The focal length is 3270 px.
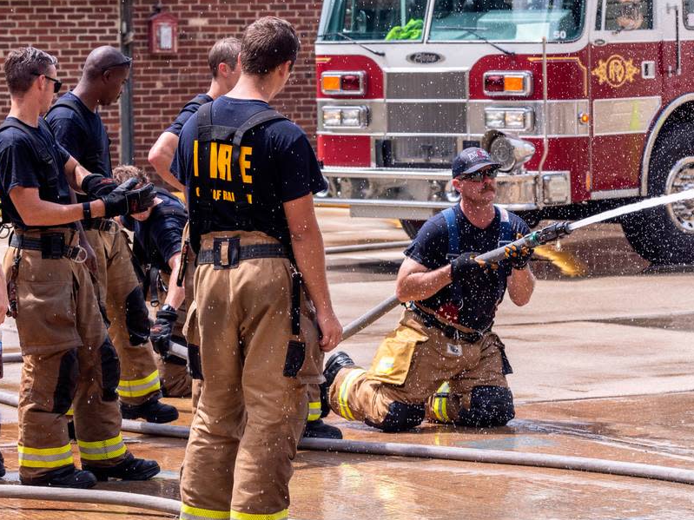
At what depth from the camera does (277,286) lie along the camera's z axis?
10.2 meters

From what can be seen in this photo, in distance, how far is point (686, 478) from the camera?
463 inches

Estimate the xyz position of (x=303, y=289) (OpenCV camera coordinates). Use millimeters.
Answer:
(-138, 94, 10352)

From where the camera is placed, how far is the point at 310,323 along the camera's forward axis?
10.4 m

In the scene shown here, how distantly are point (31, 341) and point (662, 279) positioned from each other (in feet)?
42.7

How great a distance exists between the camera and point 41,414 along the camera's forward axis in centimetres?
1220

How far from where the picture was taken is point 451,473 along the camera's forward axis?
12.6m

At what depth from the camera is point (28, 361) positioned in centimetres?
1224

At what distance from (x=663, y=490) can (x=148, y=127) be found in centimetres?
2562

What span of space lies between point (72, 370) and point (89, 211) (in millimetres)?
617

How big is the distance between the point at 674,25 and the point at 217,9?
12.6 m

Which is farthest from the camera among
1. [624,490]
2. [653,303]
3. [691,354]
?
[653,303]

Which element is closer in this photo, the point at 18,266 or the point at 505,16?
the point at 18,266

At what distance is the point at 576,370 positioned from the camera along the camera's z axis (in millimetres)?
17398

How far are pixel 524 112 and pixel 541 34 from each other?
0.60 meters

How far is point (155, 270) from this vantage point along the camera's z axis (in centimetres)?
1622

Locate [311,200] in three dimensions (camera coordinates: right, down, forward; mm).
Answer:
(-111, -187, 10213)

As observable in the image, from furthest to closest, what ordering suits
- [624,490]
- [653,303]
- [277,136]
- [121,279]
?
[653,303], [121,279], [624,490], [277,136]

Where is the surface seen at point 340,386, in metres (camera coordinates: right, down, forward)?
(-0.03, 0.58, 14.97)

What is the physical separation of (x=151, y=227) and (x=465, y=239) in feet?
6.27

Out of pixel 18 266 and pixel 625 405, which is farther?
pixel 625 405

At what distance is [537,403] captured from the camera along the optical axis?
51.6ft
